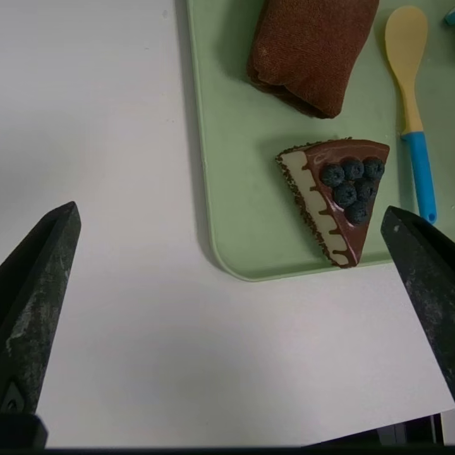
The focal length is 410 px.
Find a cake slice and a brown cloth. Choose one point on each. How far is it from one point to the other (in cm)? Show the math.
Cake slice: pixel (333, 169), depth ≈ 27.1 cm
Brown cloth: pixel (313, 32), depth ≈ 26.8 cm
Gap across the image ≈ 9.2 cm
Depth gap = 27.1 - 26.8 = 0.3 cm
Straight-line distance = √(gap across the image² + depth gap²) = √(9.2² + 0.3²) = 9.2 cm
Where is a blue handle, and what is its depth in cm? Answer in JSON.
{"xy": [414, 138], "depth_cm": 33.2}
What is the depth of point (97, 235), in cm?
28.9
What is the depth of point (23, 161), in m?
0.28
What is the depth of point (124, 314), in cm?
29.3
